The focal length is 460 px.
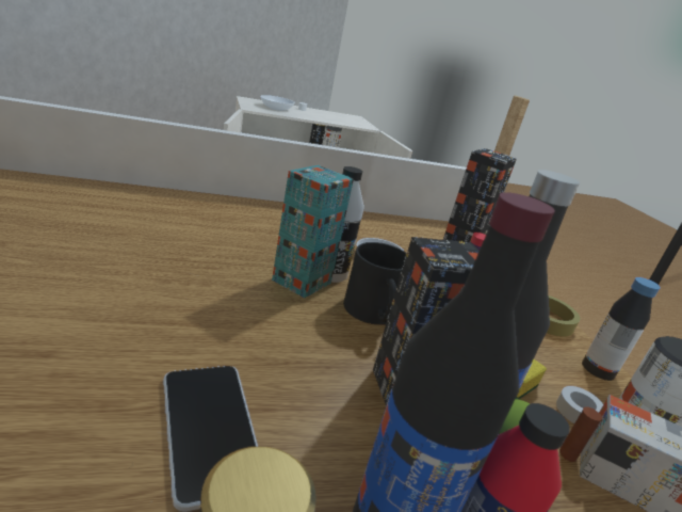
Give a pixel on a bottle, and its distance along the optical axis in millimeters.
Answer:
[522, 465], 316 millimeters

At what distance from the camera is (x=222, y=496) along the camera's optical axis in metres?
0.257

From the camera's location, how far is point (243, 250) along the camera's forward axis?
784 mm

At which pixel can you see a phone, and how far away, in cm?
[203,427], 43.4 cm

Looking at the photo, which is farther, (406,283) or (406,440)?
(406,283)

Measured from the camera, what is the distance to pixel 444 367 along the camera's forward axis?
27.4cm

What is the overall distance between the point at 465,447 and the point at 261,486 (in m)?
0.125

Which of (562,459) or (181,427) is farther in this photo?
(562,459)

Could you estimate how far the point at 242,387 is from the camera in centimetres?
50.0

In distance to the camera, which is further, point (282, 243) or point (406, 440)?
point (282, 243)

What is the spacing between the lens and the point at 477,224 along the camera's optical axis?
33.35 inches

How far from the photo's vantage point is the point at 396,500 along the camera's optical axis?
317mm

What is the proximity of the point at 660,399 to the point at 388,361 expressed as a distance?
0.326 metres

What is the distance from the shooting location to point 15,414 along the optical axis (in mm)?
416

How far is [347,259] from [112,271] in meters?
0.347

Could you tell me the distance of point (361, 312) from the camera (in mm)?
657

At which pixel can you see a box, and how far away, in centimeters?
(478, 193), 83.1 centimeters

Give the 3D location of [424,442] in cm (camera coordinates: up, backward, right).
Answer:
(-11.7, -28.9, 5.3)

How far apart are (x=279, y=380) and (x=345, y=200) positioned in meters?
0.277

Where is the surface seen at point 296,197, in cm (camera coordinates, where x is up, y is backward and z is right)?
(8.1, -64.1, -6.2)
